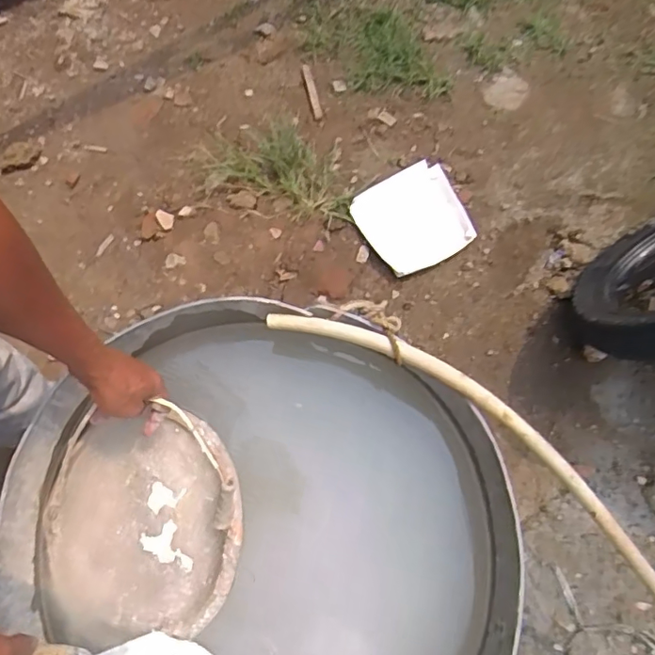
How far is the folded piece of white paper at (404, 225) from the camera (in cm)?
109.6
